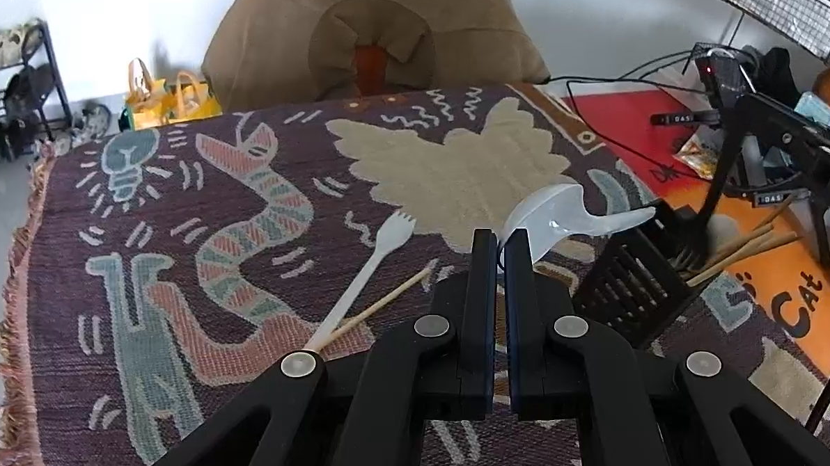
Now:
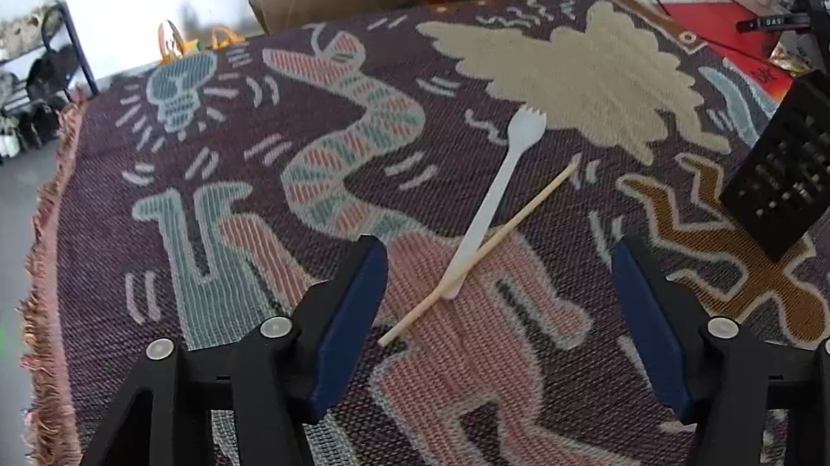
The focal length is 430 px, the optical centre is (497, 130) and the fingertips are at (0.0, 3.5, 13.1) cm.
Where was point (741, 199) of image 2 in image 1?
[592, 309]
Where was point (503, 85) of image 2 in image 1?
[386, 188]
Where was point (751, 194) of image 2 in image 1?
[601, 306]
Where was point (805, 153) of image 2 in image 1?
[633, 284]
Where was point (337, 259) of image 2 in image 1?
[227, 327]
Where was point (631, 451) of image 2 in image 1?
out of view
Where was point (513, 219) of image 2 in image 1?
[363, 313]
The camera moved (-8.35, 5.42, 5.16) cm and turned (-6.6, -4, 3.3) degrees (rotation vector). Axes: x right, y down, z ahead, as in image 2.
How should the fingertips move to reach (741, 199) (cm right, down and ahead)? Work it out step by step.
Match in image 1: (592, 309)
Lens distortion: too large to triangulate
Depth ≈ 28.3 cm
Right of the camera ≈ 18.4 cm
Down from the camera ≈ 5.2 cm
Offset = (right, down, depth) - fingertips = (18.4, 5.2, 28.3) - (0.0, 3.5, 13.1) = (18.4, 1.7, 15.2) cm
Between the fingers? no
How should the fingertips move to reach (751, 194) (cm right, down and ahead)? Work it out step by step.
Match in image 1: (601, 306)
Lens distortion: too large to triangulate
Depth ≈ 27.3 cm
Right of the camera ≈ 18.6 cm
Down from the camera ≈ 4.7 cm
Offset = (right, down, depth) - fingertips = (18.6, 4.7, 27.3) - (0.0, 3.5, 13.1) = (18.6, 1.2, 14.2) cm
Between the fingers? no
